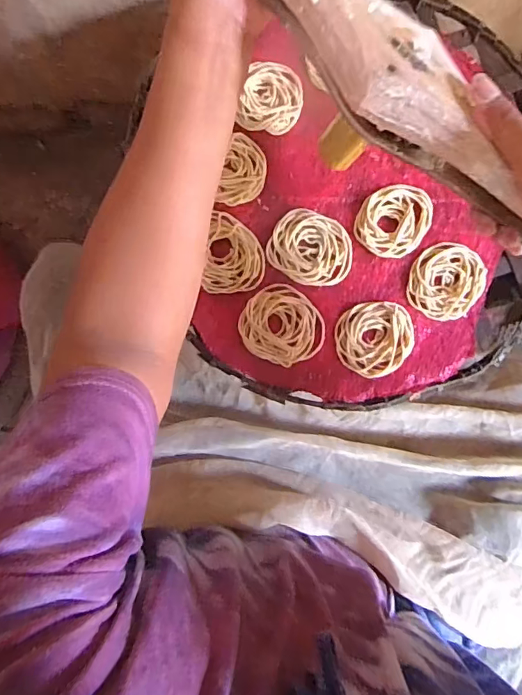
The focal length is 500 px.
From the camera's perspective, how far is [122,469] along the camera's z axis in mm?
277

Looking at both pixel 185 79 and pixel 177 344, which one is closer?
pixel 185 79

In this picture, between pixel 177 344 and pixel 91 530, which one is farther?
pixel 177 344

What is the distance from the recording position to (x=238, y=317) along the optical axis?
0.463 m

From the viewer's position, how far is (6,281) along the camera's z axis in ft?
2.409

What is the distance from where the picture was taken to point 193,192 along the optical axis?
341mm

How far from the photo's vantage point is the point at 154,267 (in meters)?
0.330

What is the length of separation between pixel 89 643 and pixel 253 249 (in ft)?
1.108

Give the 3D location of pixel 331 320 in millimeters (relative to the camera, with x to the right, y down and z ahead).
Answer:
(65, -25, 465)

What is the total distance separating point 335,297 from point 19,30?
0.446 metres

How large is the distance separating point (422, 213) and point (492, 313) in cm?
11.6

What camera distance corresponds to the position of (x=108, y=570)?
23.6 cm

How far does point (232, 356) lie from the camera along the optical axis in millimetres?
452

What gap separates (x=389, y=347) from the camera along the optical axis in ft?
1.503

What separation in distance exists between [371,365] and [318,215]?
14.8cm

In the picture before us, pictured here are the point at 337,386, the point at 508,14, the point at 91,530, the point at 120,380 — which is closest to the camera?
the point at 91,530

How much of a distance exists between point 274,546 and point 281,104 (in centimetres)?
39.5

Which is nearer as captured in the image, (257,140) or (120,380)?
(120,380)

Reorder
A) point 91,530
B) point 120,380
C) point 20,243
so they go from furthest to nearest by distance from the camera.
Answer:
point 20,243 → point 120,380 → point 91,530

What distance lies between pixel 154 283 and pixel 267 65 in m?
0.274

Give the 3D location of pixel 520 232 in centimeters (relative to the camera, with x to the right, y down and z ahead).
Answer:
(18.3, -8.1, 35.6)

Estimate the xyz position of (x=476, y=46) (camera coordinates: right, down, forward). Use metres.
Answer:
(0.213, -0.298, 0.497)

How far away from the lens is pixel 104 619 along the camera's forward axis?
221 millimetres
